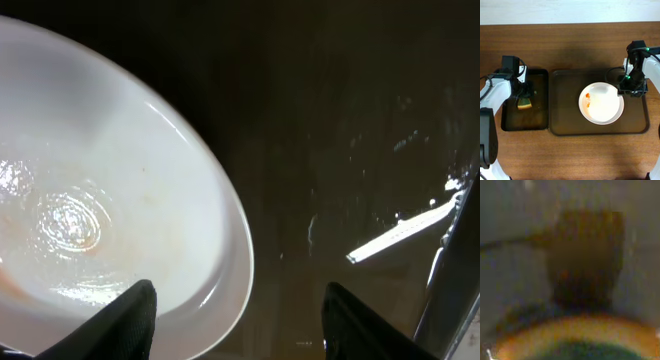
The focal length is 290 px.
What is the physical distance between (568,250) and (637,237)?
0.080 ft

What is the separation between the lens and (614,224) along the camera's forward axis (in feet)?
0.334

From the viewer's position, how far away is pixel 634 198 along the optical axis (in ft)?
0.330

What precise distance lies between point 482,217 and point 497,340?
43 mm

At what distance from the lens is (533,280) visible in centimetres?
10.5

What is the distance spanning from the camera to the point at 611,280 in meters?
0.104

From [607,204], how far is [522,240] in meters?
0.031

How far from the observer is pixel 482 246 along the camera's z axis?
10.5 cm

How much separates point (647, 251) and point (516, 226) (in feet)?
0.150

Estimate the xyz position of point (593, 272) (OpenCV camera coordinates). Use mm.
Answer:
(9, 1, 104)

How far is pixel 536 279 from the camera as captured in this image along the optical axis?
105 mm

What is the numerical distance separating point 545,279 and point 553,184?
3.2 centimetres

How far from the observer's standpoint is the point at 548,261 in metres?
0.104

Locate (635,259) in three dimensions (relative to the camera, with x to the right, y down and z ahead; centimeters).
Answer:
(2.3, -0.4, 10.2)

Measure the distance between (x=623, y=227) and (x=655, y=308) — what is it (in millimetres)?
31

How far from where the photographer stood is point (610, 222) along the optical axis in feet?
0.334

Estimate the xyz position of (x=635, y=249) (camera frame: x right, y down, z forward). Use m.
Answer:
(0.023, -0.007, 0.102)

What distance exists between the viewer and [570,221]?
103mm
